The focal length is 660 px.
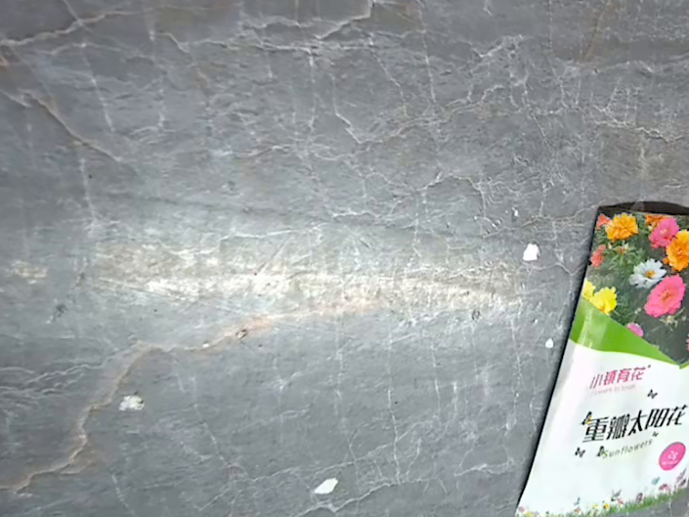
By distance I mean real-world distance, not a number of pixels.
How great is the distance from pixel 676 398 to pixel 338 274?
18.3 centimetres

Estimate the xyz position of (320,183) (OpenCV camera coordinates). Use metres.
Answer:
(-0.006, -0.023, 0.218)

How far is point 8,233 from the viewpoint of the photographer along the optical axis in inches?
8.19

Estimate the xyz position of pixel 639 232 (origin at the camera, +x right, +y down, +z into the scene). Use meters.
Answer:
(0.119, -0.009, 0.246)

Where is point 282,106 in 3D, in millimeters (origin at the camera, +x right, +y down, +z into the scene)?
(-17, -44, 205)

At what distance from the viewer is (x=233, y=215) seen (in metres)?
0.22

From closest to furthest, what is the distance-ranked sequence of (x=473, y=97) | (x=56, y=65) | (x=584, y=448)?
(x=56, y=65)
(x=473, y=97)
(x=584, y=448)

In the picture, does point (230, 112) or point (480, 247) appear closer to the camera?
point (230, 112)

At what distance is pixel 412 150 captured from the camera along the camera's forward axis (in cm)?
21.9

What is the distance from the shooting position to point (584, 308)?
0.26 meters

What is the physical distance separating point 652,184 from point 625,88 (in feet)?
0.14

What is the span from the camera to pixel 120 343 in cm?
23.0

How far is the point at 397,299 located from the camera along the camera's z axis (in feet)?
0.80

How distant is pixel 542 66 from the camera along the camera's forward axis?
21.3cm

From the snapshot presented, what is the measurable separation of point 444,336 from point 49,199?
0.14 meters

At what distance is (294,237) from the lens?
0.738ft

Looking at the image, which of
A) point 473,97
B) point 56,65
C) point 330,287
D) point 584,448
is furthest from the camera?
point 584,448

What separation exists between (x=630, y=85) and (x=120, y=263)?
0.585ft

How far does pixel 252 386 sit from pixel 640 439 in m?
0.18

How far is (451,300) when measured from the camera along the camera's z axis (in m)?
0.25

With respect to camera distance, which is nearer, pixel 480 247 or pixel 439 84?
pixel 439 84

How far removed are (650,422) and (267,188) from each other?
21.2cm

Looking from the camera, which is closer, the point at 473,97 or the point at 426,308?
the point at 473,97
